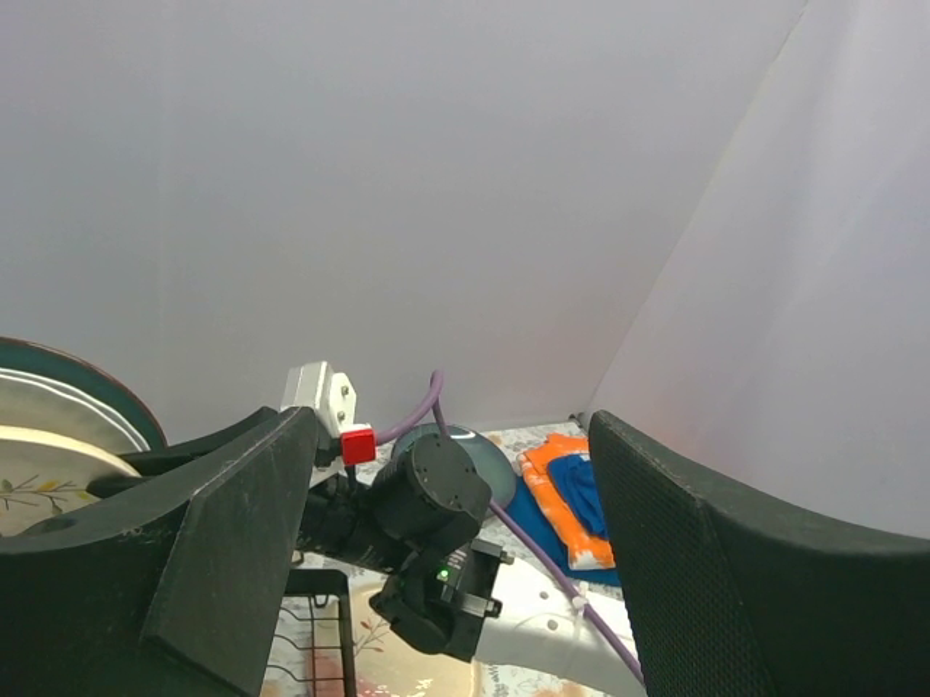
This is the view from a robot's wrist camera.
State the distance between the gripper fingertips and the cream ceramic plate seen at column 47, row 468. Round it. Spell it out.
twelve inches
